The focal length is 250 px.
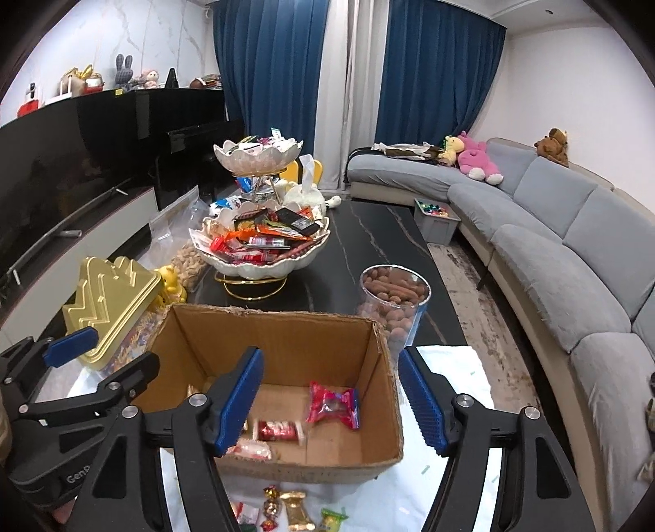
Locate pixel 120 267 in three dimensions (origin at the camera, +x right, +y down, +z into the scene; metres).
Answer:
(-0.336, -0.022, 0.297)

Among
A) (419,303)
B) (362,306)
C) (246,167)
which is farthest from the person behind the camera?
(246,167)

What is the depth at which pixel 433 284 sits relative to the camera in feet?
1.86

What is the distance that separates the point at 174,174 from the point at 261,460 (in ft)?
6.27

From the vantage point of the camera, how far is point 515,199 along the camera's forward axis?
1462mm

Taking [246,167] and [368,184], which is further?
[368,184]

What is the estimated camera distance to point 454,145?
6.290 ft

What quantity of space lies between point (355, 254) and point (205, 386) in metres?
0.47

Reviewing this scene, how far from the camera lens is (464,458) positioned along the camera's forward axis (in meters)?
0.05

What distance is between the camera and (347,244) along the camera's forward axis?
27.03 inches

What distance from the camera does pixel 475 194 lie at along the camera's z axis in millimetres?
1316

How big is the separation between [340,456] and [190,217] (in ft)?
1.84

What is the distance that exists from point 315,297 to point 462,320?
0.83m

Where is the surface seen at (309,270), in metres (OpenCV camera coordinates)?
(-0.050, -0.025, 0.576)

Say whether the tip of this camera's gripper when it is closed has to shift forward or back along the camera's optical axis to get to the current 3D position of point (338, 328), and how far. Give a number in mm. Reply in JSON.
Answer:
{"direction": "forward", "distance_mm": 129}

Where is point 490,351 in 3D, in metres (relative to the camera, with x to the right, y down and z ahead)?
(0.670, 0.295, 0.881)

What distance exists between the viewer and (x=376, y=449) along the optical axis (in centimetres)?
20.6

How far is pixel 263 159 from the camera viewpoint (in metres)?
0.43

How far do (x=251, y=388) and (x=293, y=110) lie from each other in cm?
252.7

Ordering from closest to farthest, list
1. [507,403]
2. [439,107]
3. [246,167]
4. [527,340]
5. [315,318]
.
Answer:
[315,318] → [246,167] → [507,403] → [527,340] → [439,107]

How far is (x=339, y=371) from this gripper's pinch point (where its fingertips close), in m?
0.19

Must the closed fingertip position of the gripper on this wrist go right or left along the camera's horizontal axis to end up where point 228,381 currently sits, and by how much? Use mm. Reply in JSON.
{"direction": "left", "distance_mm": 41}

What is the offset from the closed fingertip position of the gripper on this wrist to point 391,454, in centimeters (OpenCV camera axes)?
(4.6, 9.9, 3.0)

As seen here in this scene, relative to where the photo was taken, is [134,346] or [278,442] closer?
[278,442]

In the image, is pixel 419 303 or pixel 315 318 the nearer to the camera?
pixel 315 318

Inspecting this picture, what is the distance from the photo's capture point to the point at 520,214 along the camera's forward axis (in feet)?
3.79

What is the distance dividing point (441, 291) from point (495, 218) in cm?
83.9
